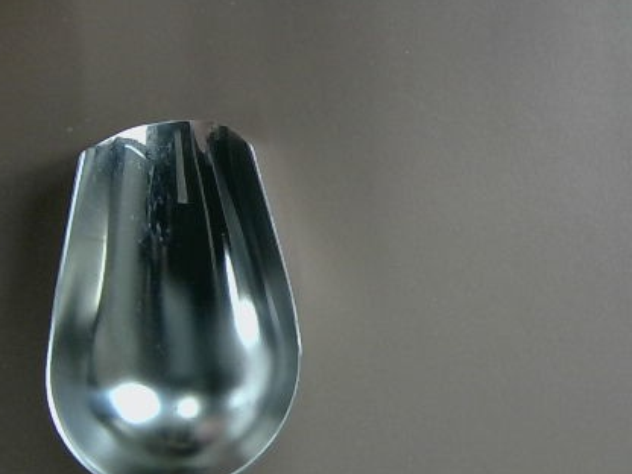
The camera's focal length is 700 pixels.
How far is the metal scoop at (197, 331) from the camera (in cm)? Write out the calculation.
Real span: about 9.9 cm
Endpoints: (52, 314), (298, 343)
Span in pixels = sqrt((298 - 52)^2 + (343 - 314)^2) = 248 px
Depth = focal length * real span / span in pixels = 700 * 9.9 / 248 = 27.9 cm
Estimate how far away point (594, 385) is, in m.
0.332
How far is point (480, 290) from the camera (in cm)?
32.5
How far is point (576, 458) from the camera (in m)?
0.332
